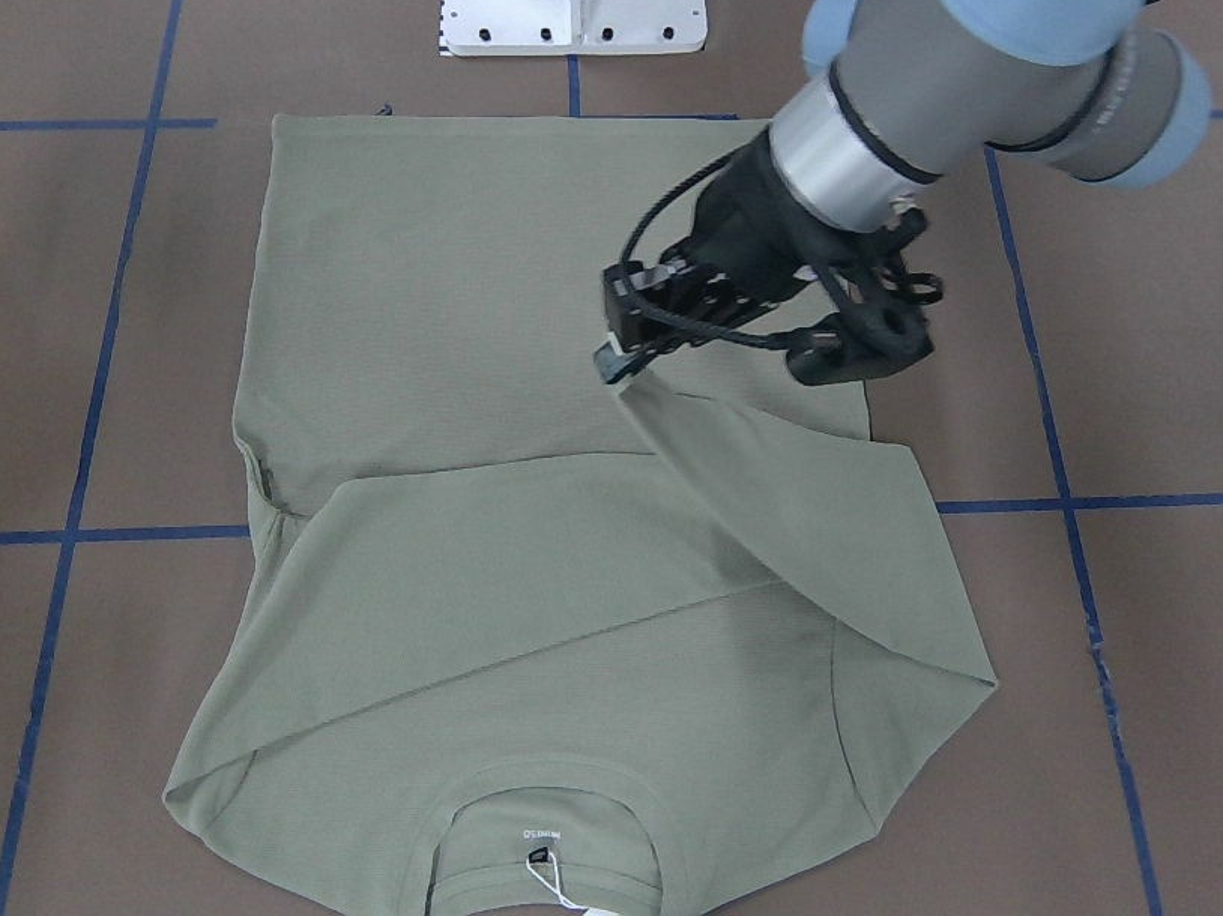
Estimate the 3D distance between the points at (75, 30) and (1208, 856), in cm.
121.6
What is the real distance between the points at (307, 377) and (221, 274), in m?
0.13
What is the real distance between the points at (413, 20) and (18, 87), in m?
0.38
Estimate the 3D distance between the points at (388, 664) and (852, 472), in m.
0.39
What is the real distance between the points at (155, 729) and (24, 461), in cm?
25.2
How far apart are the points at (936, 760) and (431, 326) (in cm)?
53.4
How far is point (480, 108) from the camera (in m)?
1.00
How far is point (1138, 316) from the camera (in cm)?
93.3
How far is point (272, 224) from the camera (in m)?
0.93
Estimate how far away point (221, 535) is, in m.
0.82
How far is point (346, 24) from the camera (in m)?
1.03
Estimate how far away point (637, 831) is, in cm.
73.5
